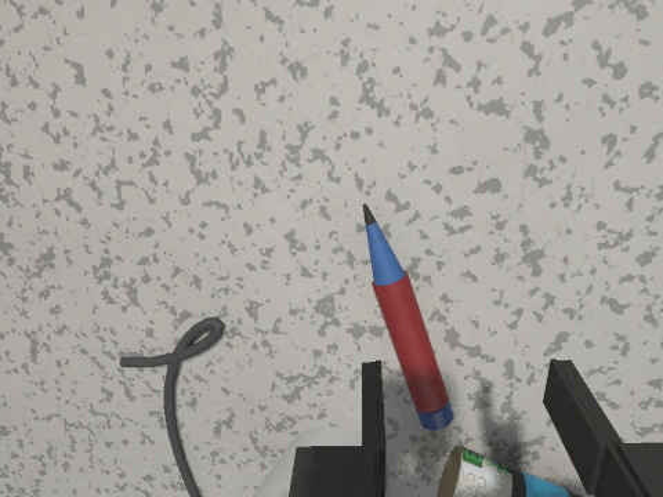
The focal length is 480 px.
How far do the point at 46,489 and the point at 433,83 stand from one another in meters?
0.34

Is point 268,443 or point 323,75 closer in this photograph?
point 323,75

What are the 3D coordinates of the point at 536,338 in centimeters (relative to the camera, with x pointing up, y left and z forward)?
(-3.9, -8.9, 20.4)

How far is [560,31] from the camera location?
0.16m

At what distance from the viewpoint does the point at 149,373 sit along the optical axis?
0.27 m

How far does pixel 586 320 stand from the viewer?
0.20 meters

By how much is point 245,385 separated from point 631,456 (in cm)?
20.4

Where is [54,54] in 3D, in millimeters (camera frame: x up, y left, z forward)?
(84, 119, 217)

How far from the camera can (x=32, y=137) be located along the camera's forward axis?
0.23m

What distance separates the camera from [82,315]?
264mm

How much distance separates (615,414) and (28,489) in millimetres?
354

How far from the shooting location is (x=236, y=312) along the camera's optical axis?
0.24 meters

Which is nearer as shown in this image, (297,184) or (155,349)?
(297,184)

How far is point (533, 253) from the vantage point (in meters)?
0.19

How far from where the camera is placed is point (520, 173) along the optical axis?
0.18 meters

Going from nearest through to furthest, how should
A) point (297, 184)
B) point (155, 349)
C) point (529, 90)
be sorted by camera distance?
point (529, 90) < point (297, 184) < point (155, 349)

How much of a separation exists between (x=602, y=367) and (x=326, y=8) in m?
0.19
